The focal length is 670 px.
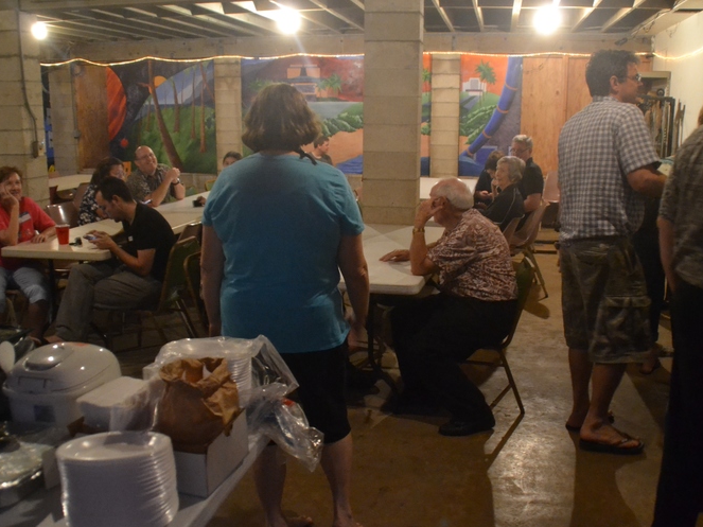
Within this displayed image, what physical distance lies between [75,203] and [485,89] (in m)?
6.54

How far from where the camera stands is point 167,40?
1210 centimetres

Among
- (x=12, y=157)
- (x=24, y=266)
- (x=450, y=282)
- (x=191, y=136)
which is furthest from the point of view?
(x=191, y=136)

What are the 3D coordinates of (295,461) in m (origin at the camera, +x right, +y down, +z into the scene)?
(-0.25, 0.89, 3.03)

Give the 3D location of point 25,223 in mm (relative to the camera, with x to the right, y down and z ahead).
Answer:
(-2148, -266, 4495)

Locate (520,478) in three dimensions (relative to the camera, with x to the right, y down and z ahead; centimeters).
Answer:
(73, 93, 288)

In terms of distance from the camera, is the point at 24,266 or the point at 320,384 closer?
the point at 320,384

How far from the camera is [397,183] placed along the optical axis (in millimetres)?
5285

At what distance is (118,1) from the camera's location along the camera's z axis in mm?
7686

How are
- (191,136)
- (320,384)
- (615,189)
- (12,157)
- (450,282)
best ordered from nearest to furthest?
(320,384), (615,189), (450,282), (12,157), (191,136)

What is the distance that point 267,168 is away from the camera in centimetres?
191

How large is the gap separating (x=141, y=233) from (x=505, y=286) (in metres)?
2.14

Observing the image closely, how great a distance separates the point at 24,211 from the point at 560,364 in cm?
366

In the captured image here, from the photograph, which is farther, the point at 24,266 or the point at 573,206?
the point at 24,266

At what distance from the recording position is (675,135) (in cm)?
869

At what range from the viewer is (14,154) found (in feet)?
24.1

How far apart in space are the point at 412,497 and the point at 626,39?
9416 millimetres

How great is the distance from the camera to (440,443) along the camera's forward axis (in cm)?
319

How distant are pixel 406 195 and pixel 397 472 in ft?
9.05

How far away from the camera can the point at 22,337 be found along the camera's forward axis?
161cm

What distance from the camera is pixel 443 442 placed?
10.5 feet

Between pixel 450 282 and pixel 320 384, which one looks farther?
pixel 450 282

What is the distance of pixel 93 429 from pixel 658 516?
5.26 feet
